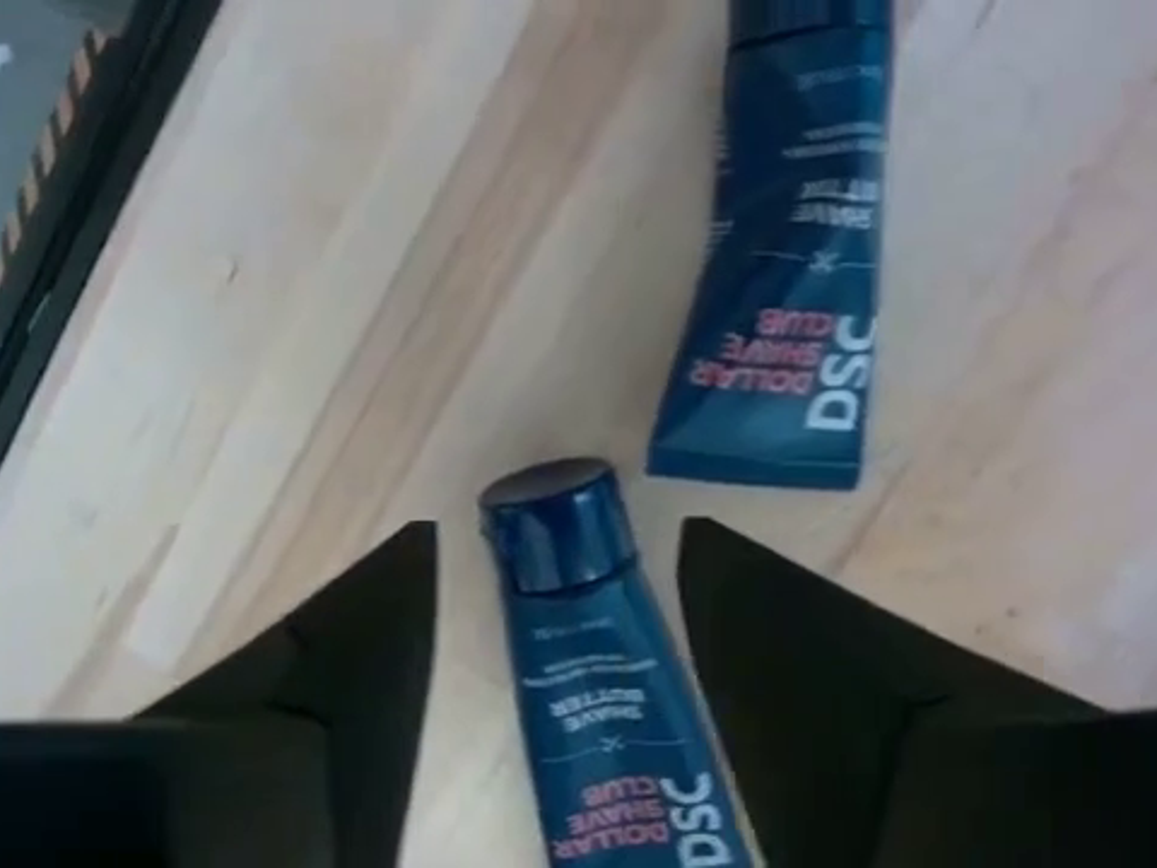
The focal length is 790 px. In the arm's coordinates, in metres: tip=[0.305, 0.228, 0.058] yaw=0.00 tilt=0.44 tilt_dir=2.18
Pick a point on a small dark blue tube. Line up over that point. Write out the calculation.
Small dark blue tube: at (635, 806)
Where the gripper would land: (614, 526)
Error right in the picture ≈ 0.003 m
Error up in the picture ≈ -0.060 m
Picture right, in the arm's axes = (cos(yaw), sin(yaw)) = (cos(0.00), sin(0.00)) = (1.000, 0.000)
Picture up, in the arm's axes = (-sin(yaw), cos(yaw)) = (0.000, 1.000)
Move = error right · picture right + error up · picture up = 0.003 · (1.000, 0.000) + (-0.060) · (0.000, 1.000) = (0.003, -0.060) m
Goal = tip + move = (0.305, 0.228) + (0.003, -0.060) = (0.308, 0.168) m
Length of the move = √(0.003² + (-0.060)²) = 0.060 m
Lined up to begin with (within 0.02 m)? 0.060 ≥ 0.02, so no
